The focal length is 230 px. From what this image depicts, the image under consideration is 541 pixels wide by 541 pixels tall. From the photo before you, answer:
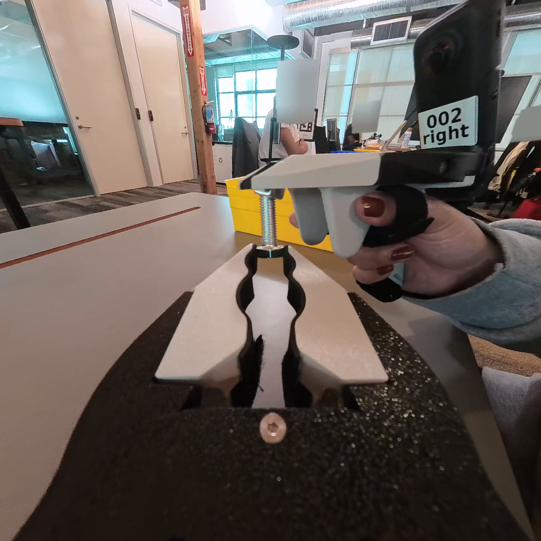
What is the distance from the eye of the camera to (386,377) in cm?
6.3

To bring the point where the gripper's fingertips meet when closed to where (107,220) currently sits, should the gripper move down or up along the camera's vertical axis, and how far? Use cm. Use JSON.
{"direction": "up", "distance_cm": 10.0}

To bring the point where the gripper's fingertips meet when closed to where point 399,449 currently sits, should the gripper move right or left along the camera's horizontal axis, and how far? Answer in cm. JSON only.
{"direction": "right", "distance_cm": 2.6}

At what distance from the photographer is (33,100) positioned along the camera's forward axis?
8.871 feet

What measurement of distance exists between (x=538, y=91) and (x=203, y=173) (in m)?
6.442

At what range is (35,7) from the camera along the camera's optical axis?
2469 mm

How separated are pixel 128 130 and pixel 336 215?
4.804 m

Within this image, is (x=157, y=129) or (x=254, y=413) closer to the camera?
(x=254, y=413)

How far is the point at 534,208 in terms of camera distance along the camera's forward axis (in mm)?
2680

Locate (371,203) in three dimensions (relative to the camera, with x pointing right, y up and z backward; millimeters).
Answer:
(56, 37, -126)

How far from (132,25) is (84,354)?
203.19 inches

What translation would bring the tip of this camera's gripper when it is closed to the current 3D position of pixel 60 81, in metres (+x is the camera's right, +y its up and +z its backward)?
(-2.578, 2.302, -2.631)

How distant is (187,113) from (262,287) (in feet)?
18.269

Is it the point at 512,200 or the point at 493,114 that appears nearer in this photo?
the point at 493,114

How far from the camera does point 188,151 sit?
190.55 inches

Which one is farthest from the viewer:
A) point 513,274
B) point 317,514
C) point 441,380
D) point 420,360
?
point 441,380

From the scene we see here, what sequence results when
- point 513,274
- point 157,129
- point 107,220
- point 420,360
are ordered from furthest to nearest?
point 157,129, point 107,220, point 513,274, point 420,360

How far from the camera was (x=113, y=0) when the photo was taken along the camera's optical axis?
304.0 cm

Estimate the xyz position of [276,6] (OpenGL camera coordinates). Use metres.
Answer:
(0.107, 4.662, -4.005)

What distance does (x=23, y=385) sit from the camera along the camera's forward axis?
7.01 inches

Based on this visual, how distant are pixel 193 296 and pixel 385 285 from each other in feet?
0.523

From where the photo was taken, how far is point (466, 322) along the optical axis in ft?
0.710

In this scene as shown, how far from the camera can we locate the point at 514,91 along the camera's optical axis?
372.0 cm

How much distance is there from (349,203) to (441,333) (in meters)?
0.209

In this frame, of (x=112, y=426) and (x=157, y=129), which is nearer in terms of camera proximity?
(x=112, y=426)

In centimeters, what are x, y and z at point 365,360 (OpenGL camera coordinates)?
(2.8, -2.7, -6.8)

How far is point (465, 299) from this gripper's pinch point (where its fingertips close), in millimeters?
172
